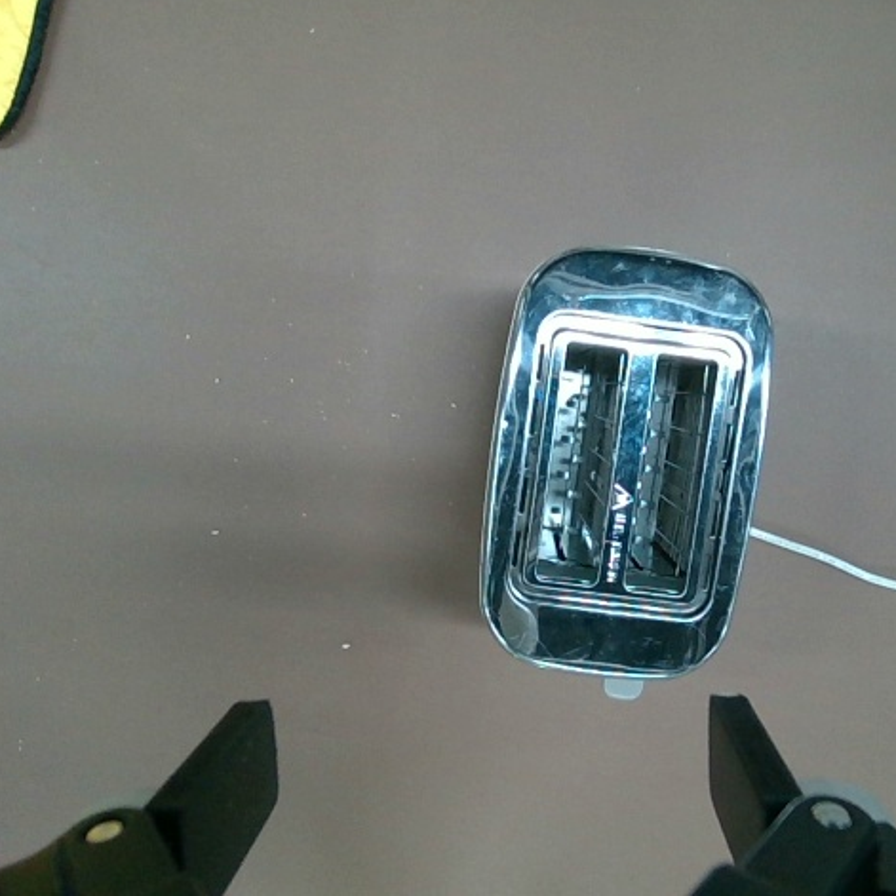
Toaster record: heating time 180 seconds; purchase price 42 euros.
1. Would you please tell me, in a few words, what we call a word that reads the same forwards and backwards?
A palindrome
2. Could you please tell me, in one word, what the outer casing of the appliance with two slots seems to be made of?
Metal
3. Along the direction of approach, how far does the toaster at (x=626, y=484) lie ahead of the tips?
25.8 cm.
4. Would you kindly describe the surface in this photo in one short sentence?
It is a plain, flat, brownish-grey surface with a few scattered crumbs or specks.
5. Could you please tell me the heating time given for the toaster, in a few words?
180 seconds
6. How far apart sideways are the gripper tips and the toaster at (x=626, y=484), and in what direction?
Right 6.2 cm.
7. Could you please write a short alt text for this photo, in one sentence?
A shiny two-slot toaster seen from above, with a robot gripper's dark fingers at the bottom edge.
